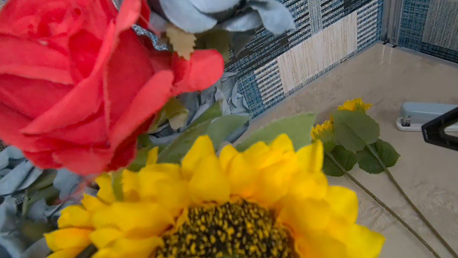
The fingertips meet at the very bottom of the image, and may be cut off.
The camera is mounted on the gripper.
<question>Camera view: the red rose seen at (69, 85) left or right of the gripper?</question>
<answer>Left, as far as I can tell.</answer>
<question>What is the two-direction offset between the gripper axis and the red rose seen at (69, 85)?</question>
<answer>Shift 4.7 cm left and 6.6 cm up.</answer>
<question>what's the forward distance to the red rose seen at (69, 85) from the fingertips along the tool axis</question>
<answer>Around 0.6 cm to go.</answer>
